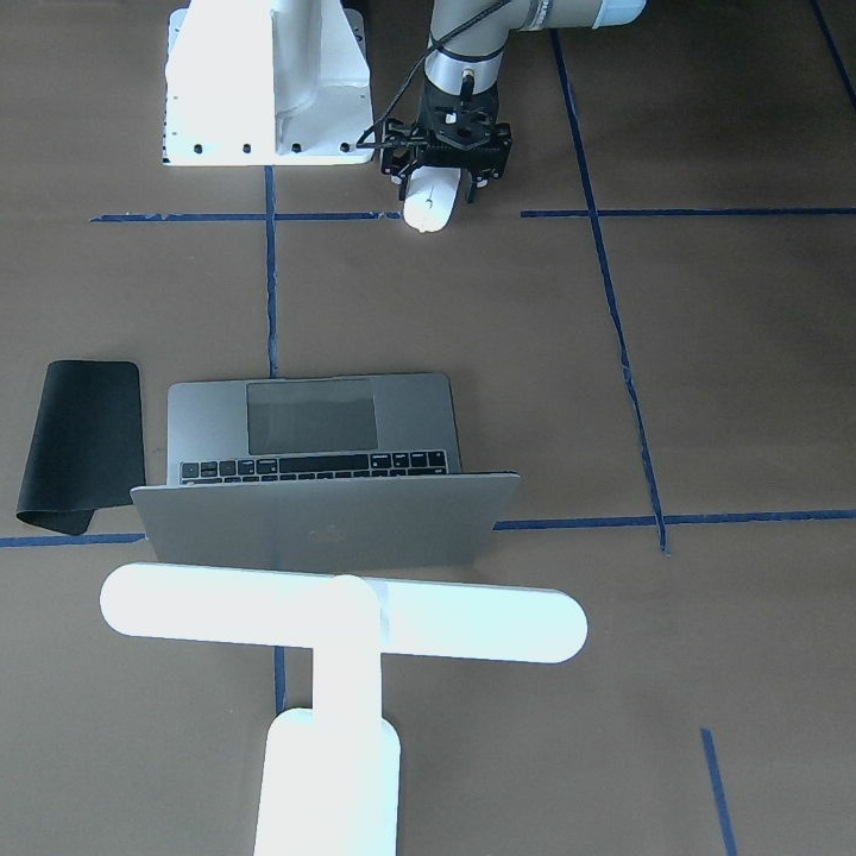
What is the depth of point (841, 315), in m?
0.973
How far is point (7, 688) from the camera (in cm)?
76.2
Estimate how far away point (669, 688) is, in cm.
78.6
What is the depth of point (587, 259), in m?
0.997
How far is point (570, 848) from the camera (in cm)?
72.8
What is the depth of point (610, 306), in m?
0.967
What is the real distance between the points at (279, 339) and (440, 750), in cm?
46.1
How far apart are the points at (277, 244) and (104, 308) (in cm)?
21.6
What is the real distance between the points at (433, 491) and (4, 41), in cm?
88.8
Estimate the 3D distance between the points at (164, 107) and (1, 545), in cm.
59.5
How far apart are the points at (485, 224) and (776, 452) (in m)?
0.423
